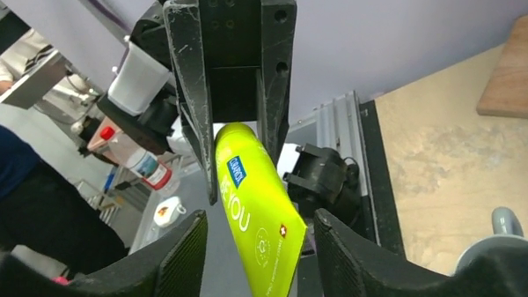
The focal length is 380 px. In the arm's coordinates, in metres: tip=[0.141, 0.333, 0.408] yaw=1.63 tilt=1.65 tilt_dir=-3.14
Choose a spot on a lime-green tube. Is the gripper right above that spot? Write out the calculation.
Lime-green tube: pixel (267, 225)
Spot straight below the gripper: (261, 210)
Offset right in the picture ≈ 0.003 m
Offset up in the picture ≈ -0.008 m
Picture right, in the arm's axes = (cos(yaw), sin(yaw)) = (cos(1.63), sin(1.63)) = (-0.059, 0.998)
Picture up, in the arm's axes = (-sin(yaw), cos(yaw)) = (-0.998, -0.059)
Move = offset right · picture right + offset up · picture up = 0.003 · (-0.059, 0.998) + (-0.008) · (-0.998, -0.059) = (0.008, 0.003) m
Target = tip + move = (0.141, 0.333) + (0.008, 0.003) = (0.149, 0.336) m
Distance to move = √(0.008² + 0.003²) = 0.009 m
Lined up (within 0.02 m)? 0.009 < 0.02, so yes
